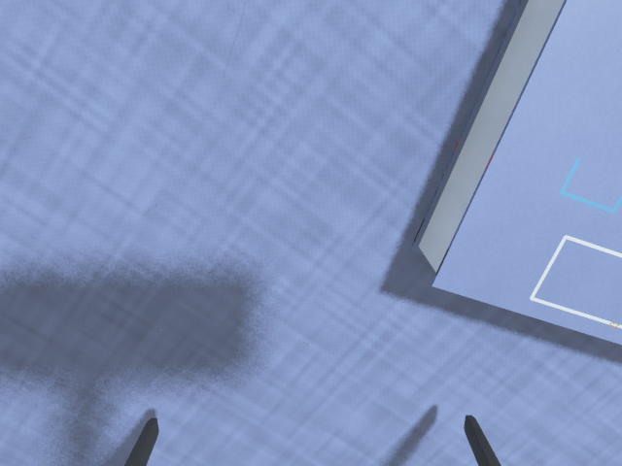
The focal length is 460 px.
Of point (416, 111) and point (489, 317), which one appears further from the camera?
point (489, 317)

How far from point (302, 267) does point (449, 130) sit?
0.053m

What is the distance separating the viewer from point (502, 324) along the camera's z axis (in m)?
0.136

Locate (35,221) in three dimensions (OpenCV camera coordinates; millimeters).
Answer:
(-73, -3, 122)

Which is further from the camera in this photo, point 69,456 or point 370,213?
point 69,456

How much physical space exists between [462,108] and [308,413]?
0.330 ft

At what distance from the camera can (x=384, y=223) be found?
125 millimetres

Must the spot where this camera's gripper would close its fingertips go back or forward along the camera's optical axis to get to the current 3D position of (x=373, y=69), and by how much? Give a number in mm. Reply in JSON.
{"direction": "back", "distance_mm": 19}

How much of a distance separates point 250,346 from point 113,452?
6.0 centimetres

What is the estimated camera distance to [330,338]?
0.136 metres

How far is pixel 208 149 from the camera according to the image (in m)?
0.117

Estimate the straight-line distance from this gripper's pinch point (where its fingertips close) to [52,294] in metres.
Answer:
0.081

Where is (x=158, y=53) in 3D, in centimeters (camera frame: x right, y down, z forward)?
(-3.6, -4.2, 10.9)

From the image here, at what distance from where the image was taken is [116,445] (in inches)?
5.83

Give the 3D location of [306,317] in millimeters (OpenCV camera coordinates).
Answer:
(-1, 25, 134)

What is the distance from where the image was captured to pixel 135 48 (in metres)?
0.109

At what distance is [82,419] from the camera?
0.144 metres

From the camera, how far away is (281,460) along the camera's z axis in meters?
0.152

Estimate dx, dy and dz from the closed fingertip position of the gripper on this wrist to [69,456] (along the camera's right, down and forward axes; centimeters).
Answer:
(-7.8, 1.8, 1.8)

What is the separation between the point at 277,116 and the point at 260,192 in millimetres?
20

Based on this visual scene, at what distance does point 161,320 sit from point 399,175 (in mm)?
79

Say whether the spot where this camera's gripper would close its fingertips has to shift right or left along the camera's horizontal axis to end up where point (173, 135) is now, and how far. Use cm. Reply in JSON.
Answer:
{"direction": "left", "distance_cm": 3.5}

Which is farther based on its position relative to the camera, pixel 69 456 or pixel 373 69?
pixel 69 456

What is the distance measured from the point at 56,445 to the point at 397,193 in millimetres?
132

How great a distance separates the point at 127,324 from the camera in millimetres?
133
